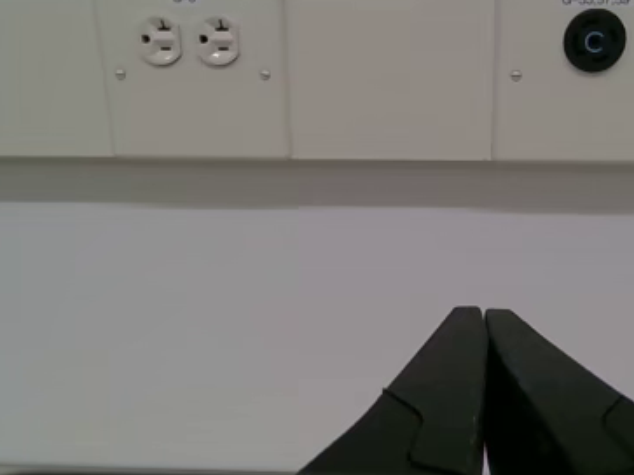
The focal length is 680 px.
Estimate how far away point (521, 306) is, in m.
0.516
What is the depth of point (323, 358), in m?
0.530
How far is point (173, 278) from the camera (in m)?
0.512
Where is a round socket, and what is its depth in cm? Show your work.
Pixel: (594, 42)
Edge pixels: (565, 41), (626, 41)
Size in the image = 626 − 565 = 61 px
Actual size ≈ 3.8 cm
Depth = focal length × actual size ÷ size in the image = 680 × 3.8 ÷ 61 = 42.4 cm
